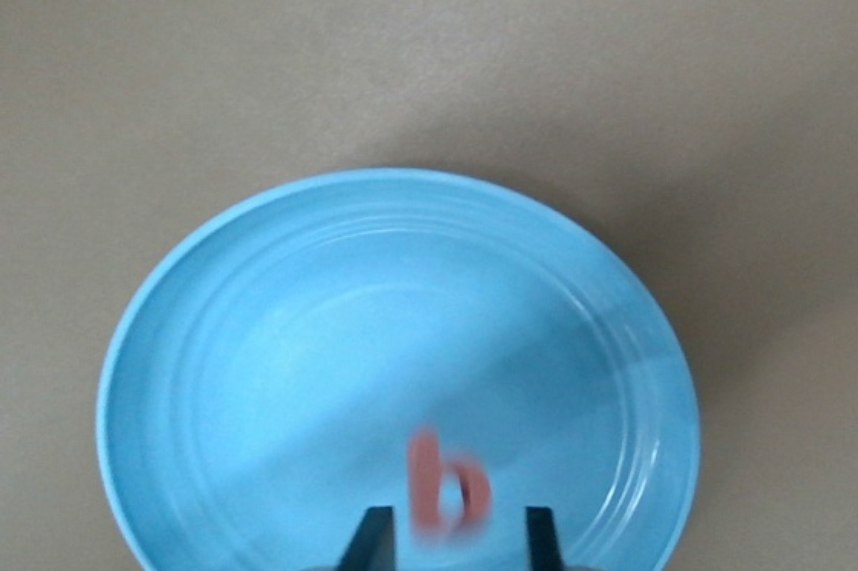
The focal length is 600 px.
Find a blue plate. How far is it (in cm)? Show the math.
Position in the image: (353, 309)
Edge pixels: (126, 311), (682, 525)
Apparent size = √((682 − 126)² + (525 − 311)²) = 596 px
Actual size ≈ 19.3 cm
Distance from the camera = focal length × actual size / apparent size = 600 × 19.3 / 596 = 19.4 cm
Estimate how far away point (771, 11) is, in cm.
18.5
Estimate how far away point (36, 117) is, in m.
0.185
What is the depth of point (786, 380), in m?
0.220
